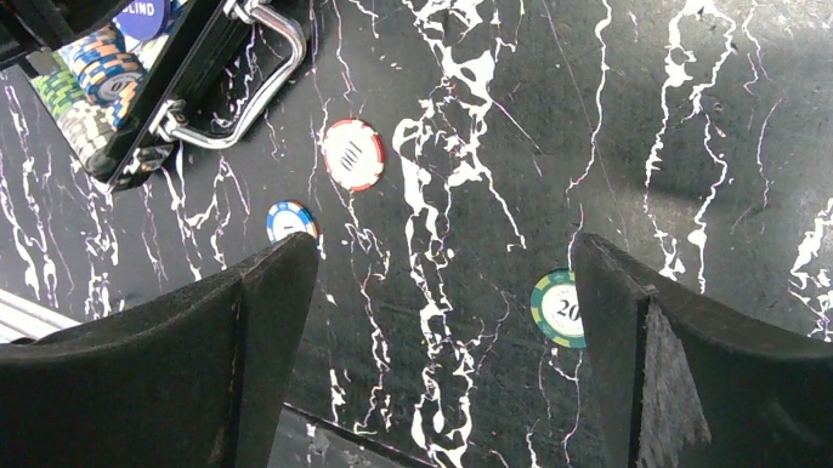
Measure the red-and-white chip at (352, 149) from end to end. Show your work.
Actual size: about 4.0 cm
Edges: (345, 119), (363, 189)
Apparent size = sqrt((363 - 345)^2 + (189 - 119)^2) = 72 px
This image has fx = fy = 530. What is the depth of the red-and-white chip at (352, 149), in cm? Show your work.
Depth = focal length * actual size / apparent size = 530 * 4.0 / 72 = 29.4 cm
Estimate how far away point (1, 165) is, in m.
0.49
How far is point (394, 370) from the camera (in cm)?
32.0
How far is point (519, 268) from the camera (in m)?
0.26
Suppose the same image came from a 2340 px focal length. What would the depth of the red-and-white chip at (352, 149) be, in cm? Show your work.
Depth = focal length * actual size / apparent size = 2340 * 4.0 / 72 = 130.0 cm
